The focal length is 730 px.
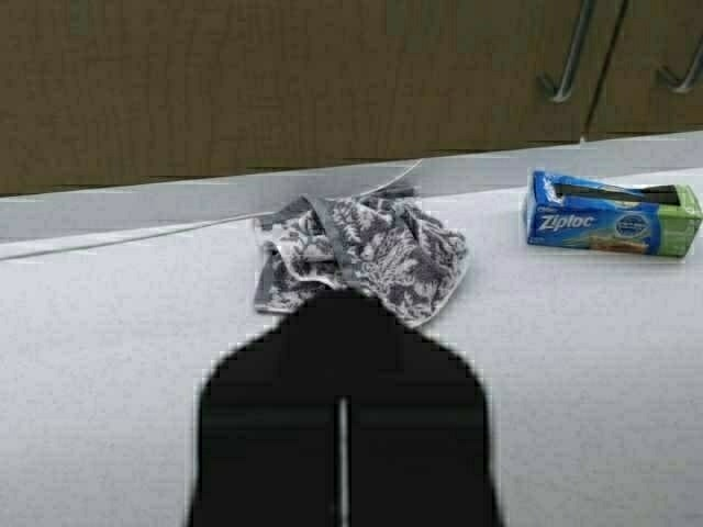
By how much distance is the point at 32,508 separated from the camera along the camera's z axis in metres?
0.598

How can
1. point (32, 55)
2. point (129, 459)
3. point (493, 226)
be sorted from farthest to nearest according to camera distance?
point (493, 226) > point (129, 459) > point (32, 55)

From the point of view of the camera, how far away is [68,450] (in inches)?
25.03

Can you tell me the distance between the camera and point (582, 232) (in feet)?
2.681

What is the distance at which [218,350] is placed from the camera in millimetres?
713

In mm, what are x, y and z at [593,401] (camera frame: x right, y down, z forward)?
(227, 106, 688)

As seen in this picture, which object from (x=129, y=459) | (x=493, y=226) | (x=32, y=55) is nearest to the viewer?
(x=32, y=55)

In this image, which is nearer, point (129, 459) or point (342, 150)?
point (342, 150)

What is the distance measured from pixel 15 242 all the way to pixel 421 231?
446mm

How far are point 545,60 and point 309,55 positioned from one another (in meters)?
0.136

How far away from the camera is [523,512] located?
23.92 inches

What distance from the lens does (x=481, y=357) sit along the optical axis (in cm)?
72.0

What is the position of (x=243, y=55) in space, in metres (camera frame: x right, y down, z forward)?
(-0.055, -0.118, 0.368)

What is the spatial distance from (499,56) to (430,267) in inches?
14.67

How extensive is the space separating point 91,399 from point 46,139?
0.356 metres

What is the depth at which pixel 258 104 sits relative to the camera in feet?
1.279

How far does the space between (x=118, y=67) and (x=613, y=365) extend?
1.802 feet

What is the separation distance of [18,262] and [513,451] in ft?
1.819

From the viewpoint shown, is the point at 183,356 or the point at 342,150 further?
the point at 183,356

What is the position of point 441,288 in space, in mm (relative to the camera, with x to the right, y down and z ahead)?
(92, -1, 764)

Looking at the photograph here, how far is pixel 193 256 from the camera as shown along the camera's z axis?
31.80 inches

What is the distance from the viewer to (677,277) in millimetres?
809

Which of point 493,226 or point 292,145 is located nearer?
point 292,145
